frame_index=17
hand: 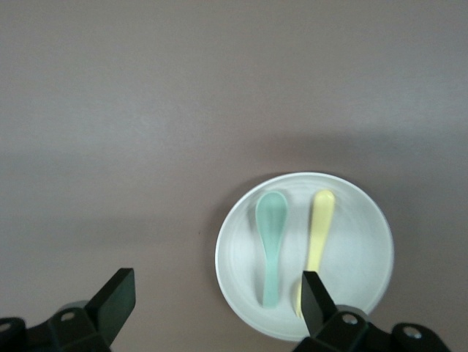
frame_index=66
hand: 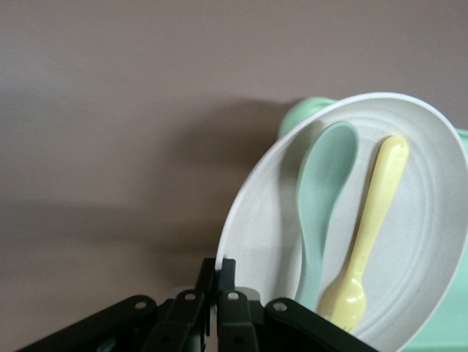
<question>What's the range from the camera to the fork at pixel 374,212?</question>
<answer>About 187mm</answer>
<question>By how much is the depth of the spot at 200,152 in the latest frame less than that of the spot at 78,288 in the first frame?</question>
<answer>113mm</answer>
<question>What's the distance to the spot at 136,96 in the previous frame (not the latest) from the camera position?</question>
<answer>About 312mm</answer>
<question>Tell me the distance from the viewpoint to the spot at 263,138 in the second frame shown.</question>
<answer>About 242mm</answer>
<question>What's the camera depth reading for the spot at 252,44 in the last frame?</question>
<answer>About 224mm</answer>
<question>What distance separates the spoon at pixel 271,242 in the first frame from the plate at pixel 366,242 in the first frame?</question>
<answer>About 111mm</answer>
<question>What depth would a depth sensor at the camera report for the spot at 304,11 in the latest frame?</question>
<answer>About 229mm</answer>
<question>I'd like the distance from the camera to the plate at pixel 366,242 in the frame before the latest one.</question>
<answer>About 330mm</answer>
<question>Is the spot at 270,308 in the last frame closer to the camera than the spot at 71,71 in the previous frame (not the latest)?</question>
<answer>Yes</answer>
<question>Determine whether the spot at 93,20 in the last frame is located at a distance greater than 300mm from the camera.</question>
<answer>No</answer>
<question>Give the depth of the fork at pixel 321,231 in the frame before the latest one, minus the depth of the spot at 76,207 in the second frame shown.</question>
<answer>110mm</answer>
